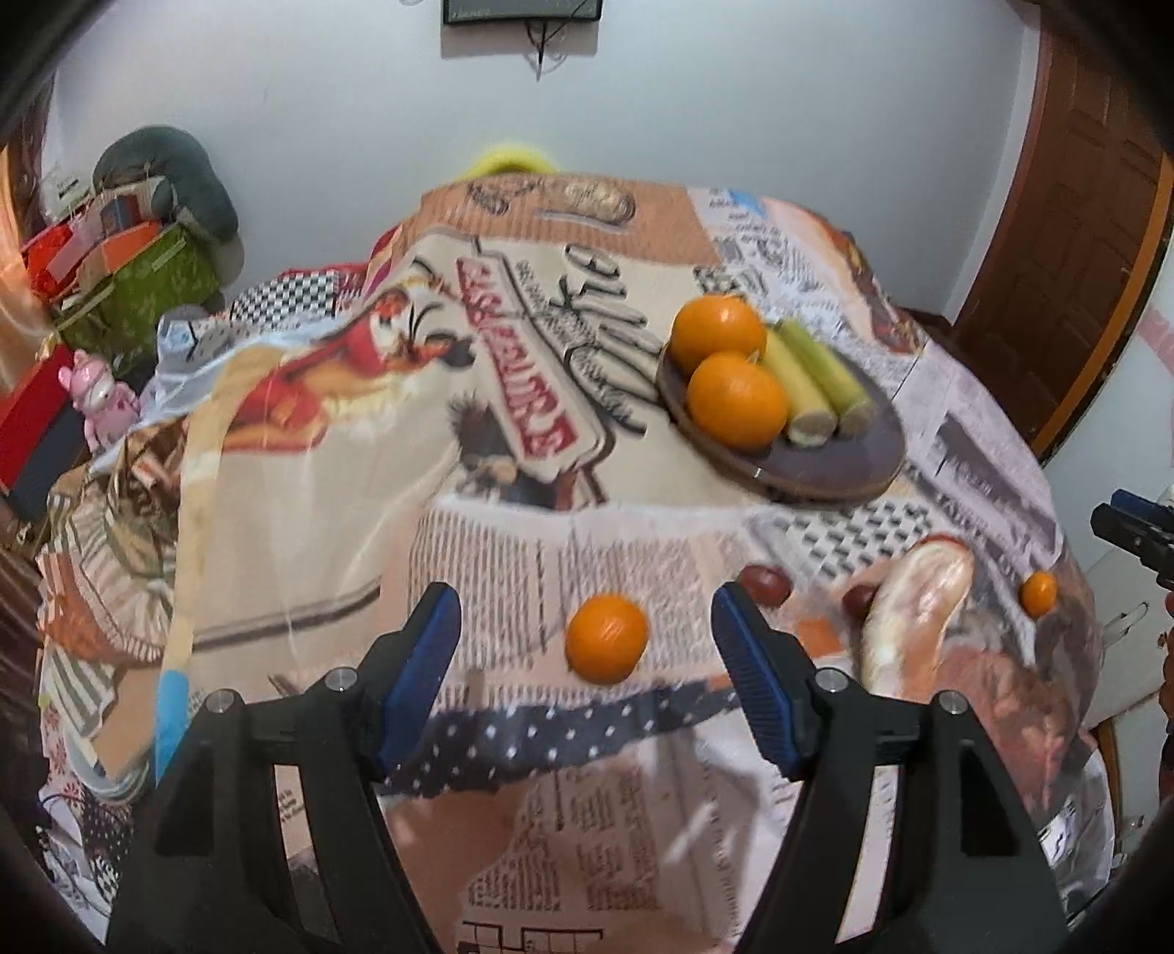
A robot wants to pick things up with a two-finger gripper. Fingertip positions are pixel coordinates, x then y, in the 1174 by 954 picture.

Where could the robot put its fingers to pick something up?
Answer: [[543, 629], [666, 658]]

